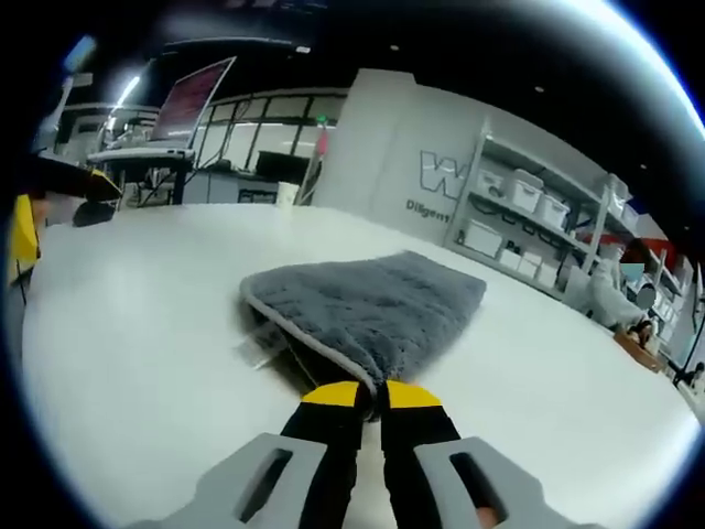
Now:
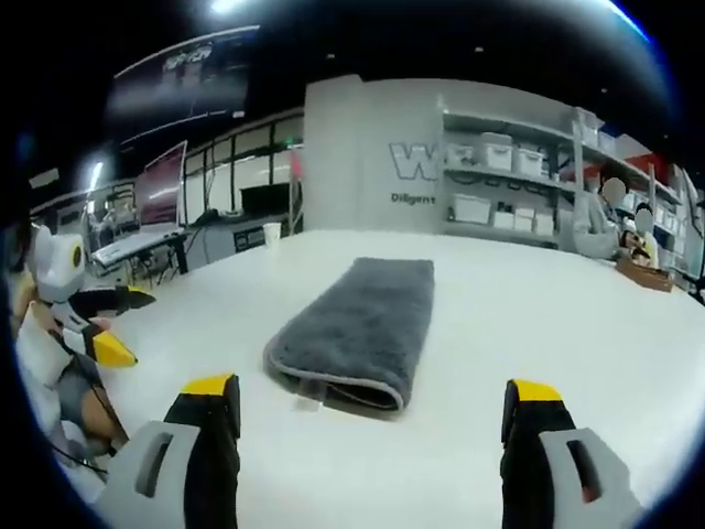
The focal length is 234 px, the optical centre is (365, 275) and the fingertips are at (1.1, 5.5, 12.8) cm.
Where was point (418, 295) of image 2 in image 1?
[453, 304]
